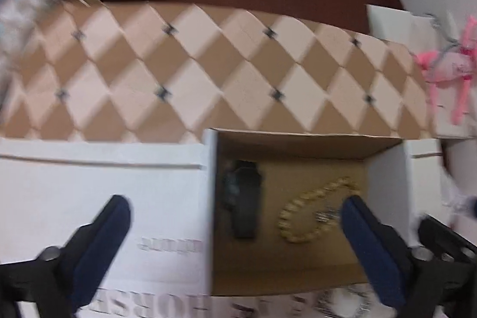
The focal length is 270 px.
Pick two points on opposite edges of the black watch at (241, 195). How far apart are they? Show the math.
True size ≈ 6.2 cm
Edge pixels: (238, 240), (244, 161)
Size in the image = √((244 - 238)² + (240 - 161)²) = 79 px
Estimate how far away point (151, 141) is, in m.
0.25
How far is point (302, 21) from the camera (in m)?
0.32
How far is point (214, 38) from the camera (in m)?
0.30
